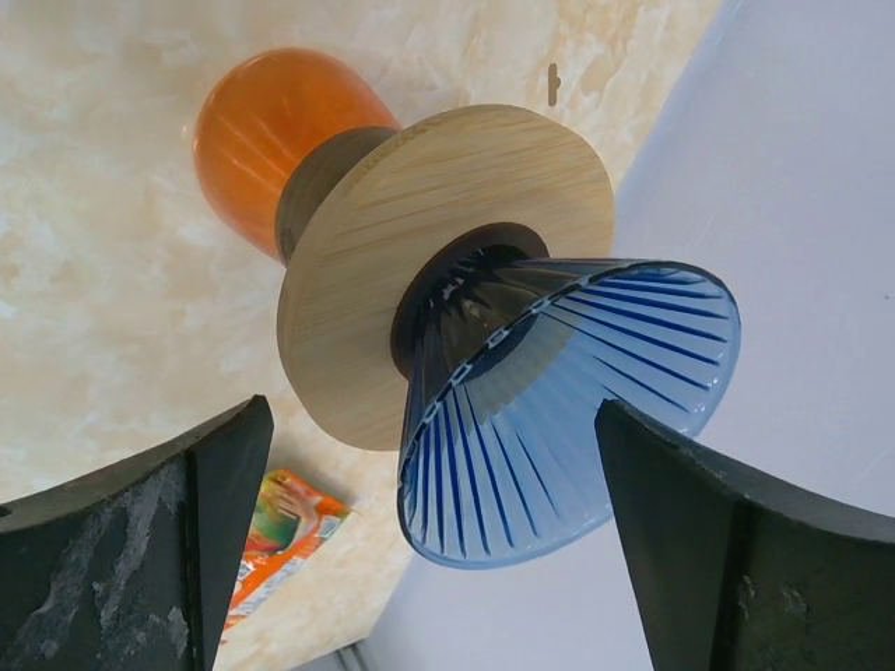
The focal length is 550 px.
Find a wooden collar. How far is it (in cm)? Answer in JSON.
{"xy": [406, 210], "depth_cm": 13.6}
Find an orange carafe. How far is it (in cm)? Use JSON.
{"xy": [266, 133], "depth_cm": 19.9}
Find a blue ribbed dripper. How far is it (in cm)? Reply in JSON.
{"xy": [575, 392], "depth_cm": 16.9}
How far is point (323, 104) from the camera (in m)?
0.201
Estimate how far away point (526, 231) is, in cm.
16.5
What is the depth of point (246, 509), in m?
0.131
